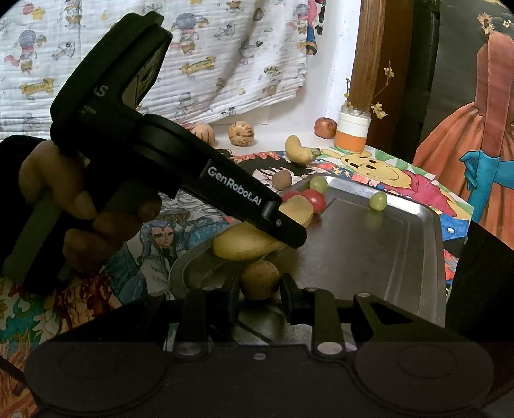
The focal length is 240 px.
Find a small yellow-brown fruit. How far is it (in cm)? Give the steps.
Position in the image: (260, 279)
Opposite edges: (254, 300), (264, 260)
Span in pixels = sqrt((264 - 254)**2 + (300 - 260)**2) = 41 px
Physical span ~ 2.6 cm
Depth = focal length * physical span / span in pixels = 240 * 2.6 / 41 = 15.2 cm
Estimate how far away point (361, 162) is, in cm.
49.2
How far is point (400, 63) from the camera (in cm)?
52.9
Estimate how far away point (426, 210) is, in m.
0.278
